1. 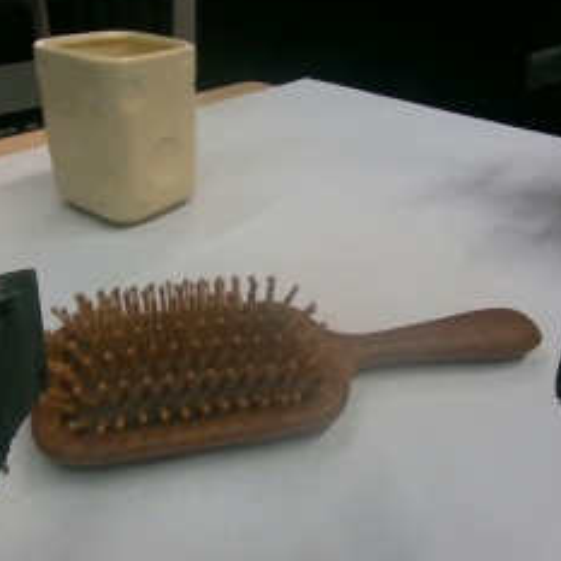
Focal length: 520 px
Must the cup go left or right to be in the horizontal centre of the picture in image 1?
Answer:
right
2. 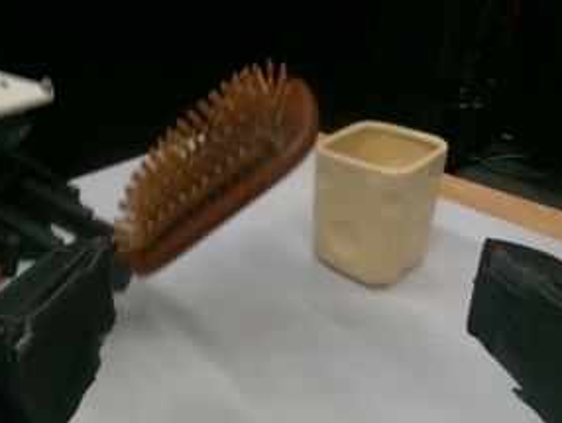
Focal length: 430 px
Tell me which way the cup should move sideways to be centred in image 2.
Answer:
left
